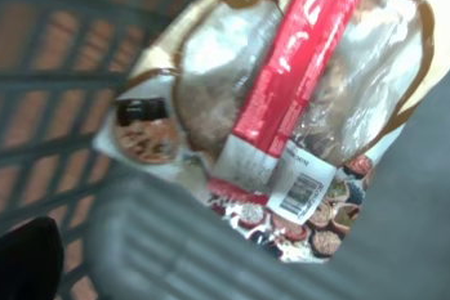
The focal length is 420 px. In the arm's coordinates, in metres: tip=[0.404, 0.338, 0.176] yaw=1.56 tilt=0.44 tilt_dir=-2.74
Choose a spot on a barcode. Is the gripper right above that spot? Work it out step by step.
Barcode: pixel (306, 188)
Spot straight below the gripper: (318, 145)
Offset right in the image: about -0.006 m
Offset up in the image: about -0.024 m
Image right, in the arm's axes = (cos(yaw), sin(yaw)) = (cos(1.56), sin(1.56)) = (0.011, 1.000)
Image up, in the arm's axes = (-sin(yaw), cos(yaw)) = (-1.000, 0.011)
Move = offset right * image right + offset up * image up = -0.006 * (0.011, 1.000) + (-0.024) * (-1.000, 0.011) = (0.024, -0.006) m
Goal = tip + move = (0.404, 0.338) + (0.024, -0.006) = (0.428, 0.332) m
Distance to move = sqrt(0.024^2 + (-0.006)^2) = 0.025 m
Lined up (within 0.02 m)? 0.025 >= 0.02, so no
